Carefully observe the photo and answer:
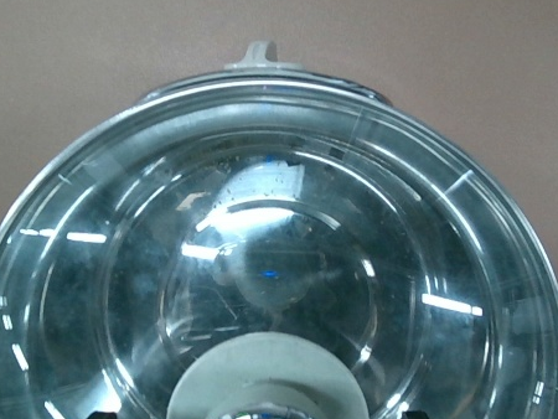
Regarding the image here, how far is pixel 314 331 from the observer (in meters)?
0.24

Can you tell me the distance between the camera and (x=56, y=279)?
210mm

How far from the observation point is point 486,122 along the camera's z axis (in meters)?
0.31

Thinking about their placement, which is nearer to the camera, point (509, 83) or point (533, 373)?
point (533, 373)

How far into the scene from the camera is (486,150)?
1.033ft

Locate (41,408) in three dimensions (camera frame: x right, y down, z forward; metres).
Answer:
(-0.110, 0.092, 0.218)

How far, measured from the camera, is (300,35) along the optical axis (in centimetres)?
30.6

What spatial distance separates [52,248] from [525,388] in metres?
0.21

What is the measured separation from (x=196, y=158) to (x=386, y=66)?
163mm

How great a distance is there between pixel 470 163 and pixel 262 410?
0.402 ft

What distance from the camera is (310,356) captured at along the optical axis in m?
0.17

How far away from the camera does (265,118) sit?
18.9 cm

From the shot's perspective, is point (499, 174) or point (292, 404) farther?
point (499, 174)

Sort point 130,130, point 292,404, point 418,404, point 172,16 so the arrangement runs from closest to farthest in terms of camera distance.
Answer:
1. point 292,404
2. point 130,130
3. point 418,404
4. point 172,16

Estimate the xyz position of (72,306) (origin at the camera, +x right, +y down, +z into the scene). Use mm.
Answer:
(-94, 45, 219)

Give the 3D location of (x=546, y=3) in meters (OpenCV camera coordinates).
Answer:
(0.168, -0.130, 0.305)

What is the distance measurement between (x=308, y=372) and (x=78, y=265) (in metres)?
0.12

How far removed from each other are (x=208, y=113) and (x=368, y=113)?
6.1 centimetres

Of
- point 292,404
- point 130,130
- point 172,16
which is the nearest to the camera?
point 292,404

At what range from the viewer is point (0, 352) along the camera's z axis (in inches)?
8.00

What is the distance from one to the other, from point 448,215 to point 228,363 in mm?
111

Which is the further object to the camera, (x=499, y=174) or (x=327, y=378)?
(x=499, y=174)

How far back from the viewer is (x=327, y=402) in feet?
0.54
